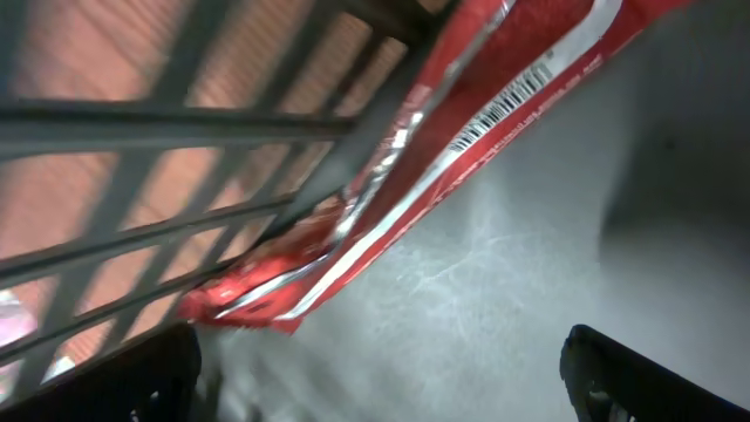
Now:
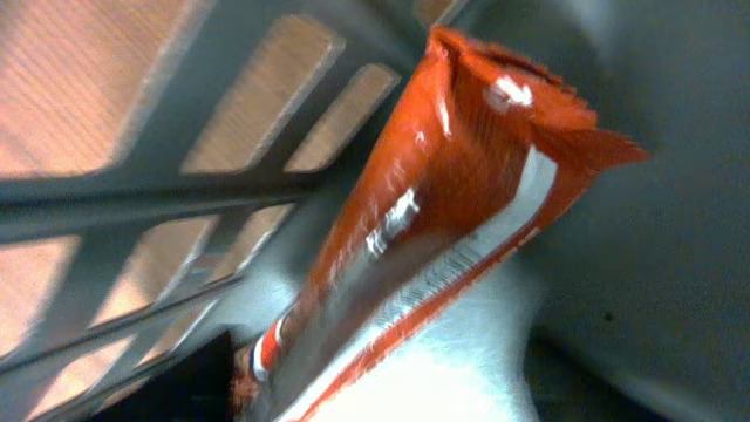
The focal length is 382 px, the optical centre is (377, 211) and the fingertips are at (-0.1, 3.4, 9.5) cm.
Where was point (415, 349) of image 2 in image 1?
[486, 180]
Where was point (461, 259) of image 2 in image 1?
[535, 79]
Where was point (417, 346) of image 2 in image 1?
[484, 178]
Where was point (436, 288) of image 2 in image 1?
[512, 108]
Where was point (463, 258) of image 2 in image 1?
[537, 77]
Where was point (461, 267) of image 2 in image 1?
[536, 86]
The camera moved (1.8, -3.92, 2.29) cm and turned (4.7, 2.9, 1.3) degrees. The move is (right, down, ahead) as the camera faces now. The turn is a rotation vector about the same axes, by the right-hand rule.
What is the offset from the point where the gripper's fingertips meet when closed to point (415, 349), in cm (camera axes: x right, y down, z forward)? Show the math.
Same point in image 1: (486, 180)
Lens distortion: small
Without the rotation = (486, 180) rotated by (-4.7, -2.9, -1.3) degrees = (465, 209)
Shift in y = 209 - 349 = -140 px
Pixels from centre = 209 - 211 = -2 px
Depth = (focal length * move down - pixels from centre * move ahead) / shift = (382 * (-3.92) - (-2) * 2.29) / (-140) = (-1497.44 - (-4.58)) / (-140) = -1492.86 / (-140) = 10.7 cm
Right of the camera = (x - centre x) * depth / focal length = (415 - 377) * 10.7 / 382 = 1.1 cm
Down from the camera = (y - centre y) * depth / focal length = (349 - 211) * 10.7 / 382 = 3.9 cm
From the fingertips = (right, down, depth) - fingertips = (1.1, 3.9, 10.7) - (-0.1, 3.4, 9.5) = (1.2, 0.5, 1.2) cm
If I closed now, would that point be between the fingertips? maybe
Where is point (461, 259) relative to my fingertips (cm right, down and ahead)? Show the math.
Same point in image 1: (535, 79)
Lens distortion: small
Without the rotation = (535, 79) rotated by (-4.7, -2.9, -1.3) degrees = (507, 112)
Shift in y = 112 - 259 = -147 px
Pixels from centre = 112 - 211 = -99 px
Depth = (focal length * move down - pixels from centre * move ahead) / shift = (382 * (-3.92) - (-99) * 2.29) / (-147) = (-1497.44 - (-226.71)) / (-147) = -1270.73 / (-147) = 8.6 cm
Right of the camera = (x - centre x) * depth / focal length = (461 - 377) * 8.6 / 382 = 1.9 cm
Down from the camera = (y - centre y) * depth / focal length = (259 - 211) * 8.6 / 382 = 1.1 cm
From the fingertips = (right, down, depth) - fingertips = (1.9, 1.1, 8.6) - (-0.1, 3.4, 9.5) = (2.0, -2.3, -0.9) cm
If I closed now, would that point be between the fingertips? no
